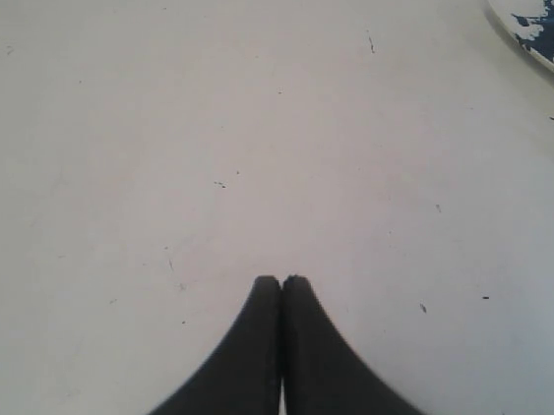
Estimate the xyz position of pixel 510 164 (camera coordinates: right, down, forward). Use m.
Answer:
(0.160, -0.030, 0.336)

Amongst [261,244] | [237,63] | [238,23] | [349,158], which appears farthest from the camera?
[238,23]

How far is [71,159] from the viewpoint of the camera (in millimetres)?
321

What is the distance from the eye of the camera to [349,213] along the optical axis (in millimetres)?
296

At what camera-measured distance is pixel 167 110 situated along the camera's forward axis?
36.5 cm

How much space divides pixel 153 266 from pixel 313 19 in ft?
1.094

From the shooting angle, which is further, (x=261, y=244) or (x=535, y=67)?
(x=535, y=67)

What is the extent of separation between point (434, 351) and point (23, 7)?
495 millimetres

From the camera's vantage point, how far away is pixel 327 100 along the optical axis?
38.3 centimetres

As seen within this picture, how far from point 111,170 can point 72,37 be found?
0.658ft

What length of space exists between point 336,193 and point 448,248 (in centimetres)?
7.4

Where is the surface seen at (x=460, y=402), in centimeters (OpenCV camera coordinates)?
(8.0, 8.5, 21.8)

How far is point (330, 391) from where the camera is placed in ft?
0.236

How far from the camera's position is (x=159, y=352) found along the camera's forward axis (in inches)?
9.01

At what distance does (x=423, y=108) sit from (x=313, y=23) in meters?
0.167

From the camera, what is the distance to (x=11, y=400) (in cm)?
21.2

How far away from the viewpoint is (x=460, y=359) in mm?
232

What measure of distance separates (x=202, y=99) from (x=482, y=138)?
0.214m

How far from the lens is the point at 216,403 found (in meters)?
0.068

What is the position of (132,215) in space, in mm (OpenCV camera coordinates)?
(-86, 5, 288)

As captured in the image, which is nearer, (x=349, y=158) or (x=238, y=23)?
(x=349, y=158)

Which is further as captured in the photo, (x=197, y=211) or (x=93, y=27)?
(x=93, y=27)

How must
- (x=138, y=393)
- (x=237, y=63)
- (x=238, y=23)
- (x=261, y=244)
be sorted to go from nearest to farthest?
(x=138, y=393), (x=261, y=244), (x=237, y=63), (x=238, y=23)
